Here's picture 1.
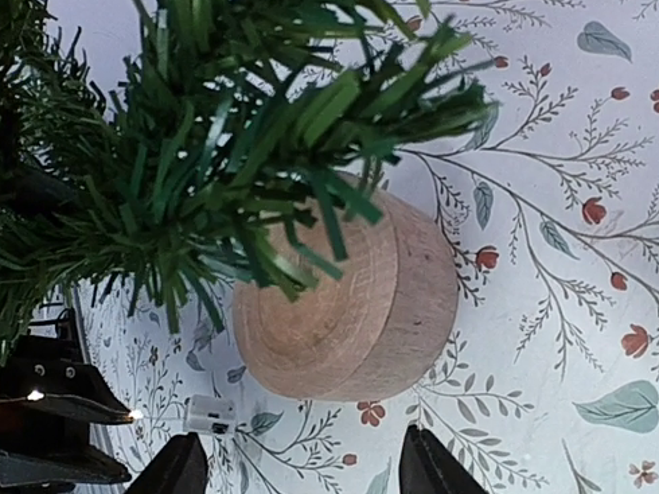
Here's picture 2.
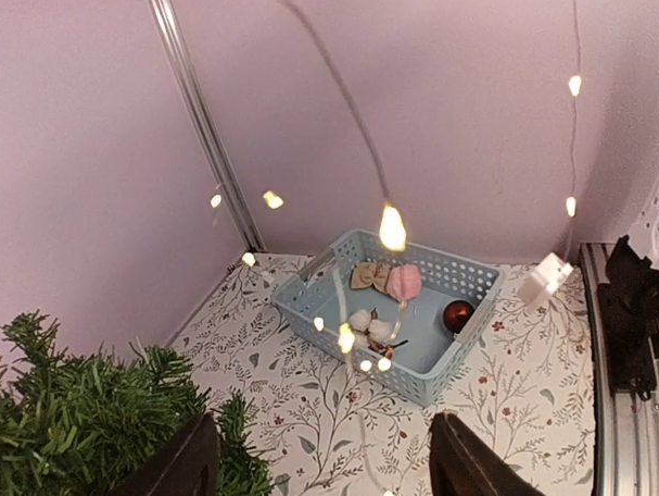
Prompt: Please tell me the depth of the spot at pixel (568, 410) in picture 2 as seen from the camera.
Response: Looking through the camera, the spot at pixel (568, 410) in picture 2 is about 14.1 in away.

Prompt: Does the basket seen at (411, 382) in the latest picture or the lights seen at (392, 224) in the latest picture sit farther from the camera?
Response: Of the basket seen at (411, 382) in the latest picture and the lights seen at (392, 224) in the latest picture, the more remote from the camera is the lights.

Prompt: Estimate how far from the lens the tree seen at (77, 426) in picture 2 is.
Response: The depth of the tree seen at (77, 426) in picture 2 is 4.7 in.

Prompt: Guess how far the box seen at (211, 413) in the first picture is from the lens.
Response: The depth of the box seen at (211, 413) in the first picture is 12.2 in.

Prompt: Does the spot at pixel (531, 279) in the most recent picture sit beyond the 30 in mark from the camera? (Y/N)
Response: N

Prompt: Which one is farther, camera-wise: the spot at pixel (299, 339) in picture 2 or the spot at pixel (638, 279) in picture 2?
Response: Between the spot at pixel (299, 339) in picture 2 and the spot at pixel (638, 279) in picture 2, the object deeper in the scene is the spot at pixel (299, 339) in picture 2.

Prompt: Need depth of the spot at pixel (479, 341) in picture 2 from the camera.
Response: Relative to the camera, the spot at pixel (479, 341) in picture 2 sits at a depth of 19.4 in.

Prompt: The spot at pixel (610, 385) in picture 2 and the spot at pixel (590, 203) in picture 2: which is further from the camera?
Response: Looking at the spot at pixel (610, 385) in picture 2 and the spot at pixel (590, 203) in picture 2, the one further back is the spot at pixel (590, 203) in picture 2.

